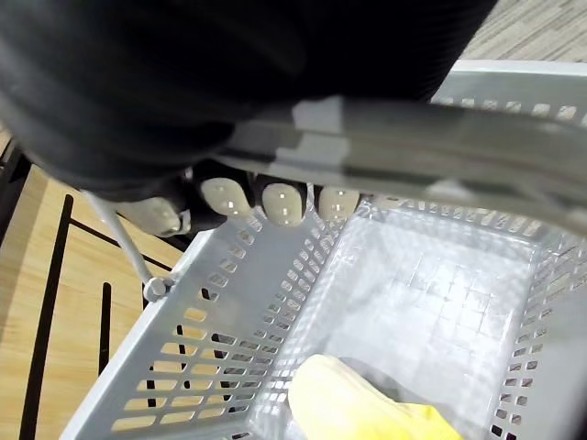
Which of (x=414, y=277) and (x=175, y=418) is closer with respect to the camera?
(x=175, y=418)

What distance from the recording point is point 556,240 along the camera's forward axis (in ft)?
0.83

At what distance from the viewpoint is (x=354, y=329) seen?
12.39 inches

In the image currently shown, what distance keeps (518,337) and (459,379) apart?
65 millimetres

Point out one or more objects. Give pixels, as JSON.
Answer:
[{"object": "cabbage", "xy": [367, 407]}]

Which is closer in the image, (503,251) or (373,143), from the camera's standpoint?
(373,143)

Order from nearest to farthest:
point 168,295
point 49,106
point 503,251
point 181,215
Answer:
point 49,106 → point 181,215 → point 168,295 → point 503,251

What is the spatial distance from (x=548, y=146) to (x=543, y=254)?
0.30 m

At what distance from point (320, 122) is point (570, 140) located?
0.04 m

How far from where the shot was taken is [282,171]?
0.07 m

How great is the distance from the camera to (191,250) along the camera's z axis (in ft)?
0.68

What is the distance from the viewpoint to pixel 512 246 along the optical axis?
0.29 m

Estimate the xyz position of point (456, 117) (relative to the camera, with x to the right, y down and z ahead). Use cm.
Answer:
(3.2, -2.1, 5.1)

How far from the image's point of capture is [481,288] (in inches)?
11.18

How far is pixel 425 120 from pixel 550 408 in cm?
19.9

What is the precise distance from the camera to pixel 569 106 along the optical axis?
15.9 centimetres

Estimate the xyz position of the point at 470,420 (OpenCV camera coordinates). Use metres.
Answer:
(0.163, 0.168, 0.242)

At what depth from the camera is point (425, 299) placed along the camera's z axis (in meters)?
0.30
